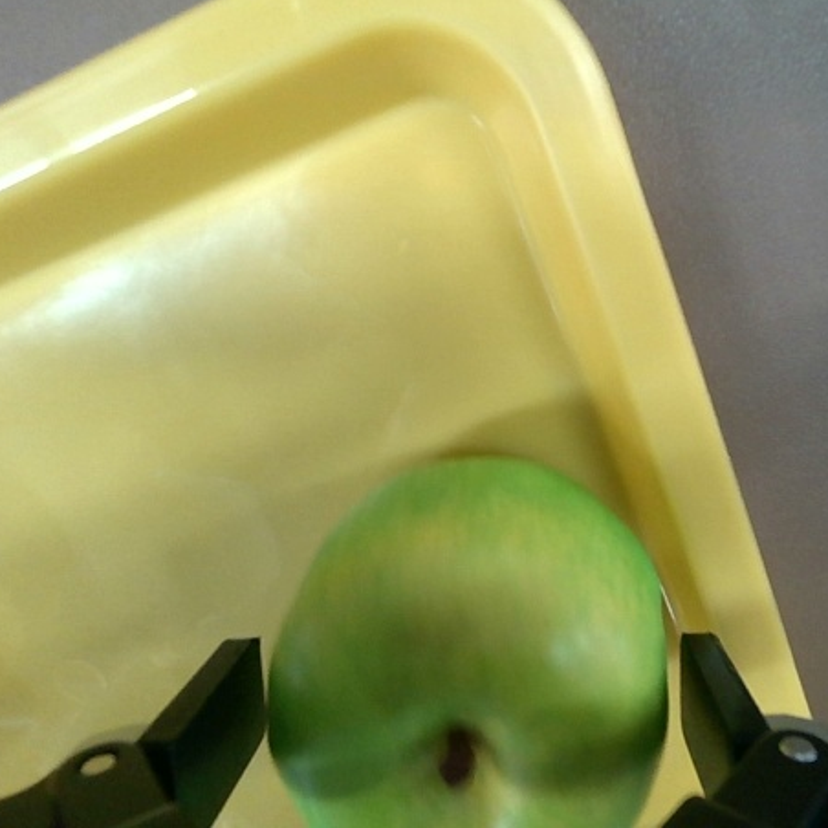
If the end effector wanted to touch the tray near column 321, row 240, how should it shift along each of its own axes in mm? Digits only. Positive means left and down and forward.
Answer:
[33, -93, 3]
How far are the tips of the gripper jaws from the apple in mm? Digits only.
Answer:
51
